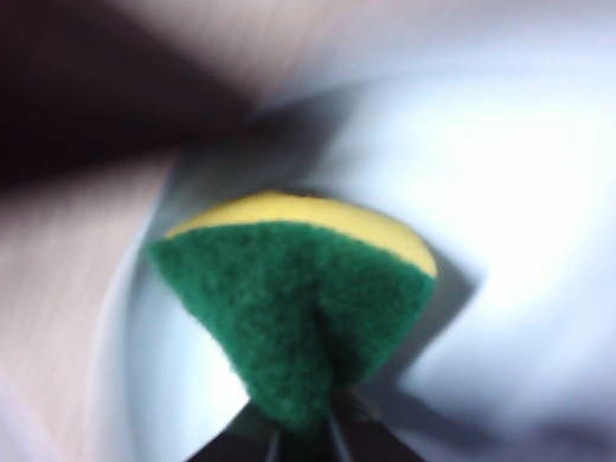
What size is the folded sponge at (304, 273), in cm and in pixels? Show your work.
Real size ≈ 5.3 cm
Endpoints: (248, 196), (374, 371)
Size in pixels = √((374 - 248)² + (371 - 196)²) = 216 px
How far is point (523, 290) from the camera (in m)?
0.144
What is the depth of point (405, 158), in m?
0.152
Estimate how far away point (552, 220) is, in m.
0.141
